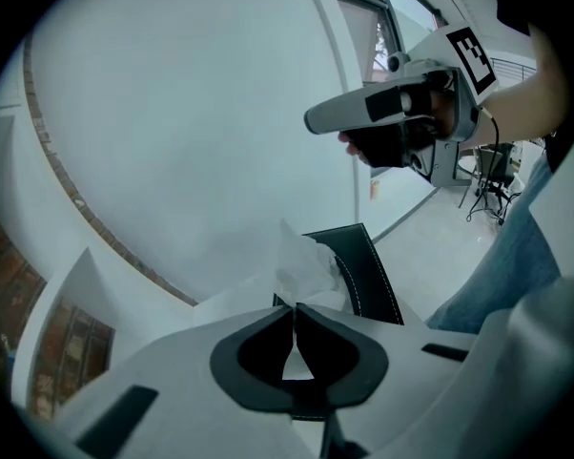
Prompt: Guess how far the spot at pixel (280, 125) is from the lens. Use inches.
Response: Maybe 16.6 in.

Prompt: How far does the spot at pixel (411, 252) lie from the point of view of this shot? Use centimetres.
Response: The spot at pixel (411, 252) sits about 69.6 cm away.

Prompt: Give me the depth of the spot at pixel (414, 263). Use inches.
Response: The depth is 25.4 in.

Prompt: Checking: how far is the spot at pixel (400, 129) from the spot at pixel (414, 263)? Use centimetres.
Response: The distance is about 86.8 cm.

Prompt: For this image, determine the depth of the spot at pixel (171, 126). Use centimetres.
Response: Maybe 29.9 cm.

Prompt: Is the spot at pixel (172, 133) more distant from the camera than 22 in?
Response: no

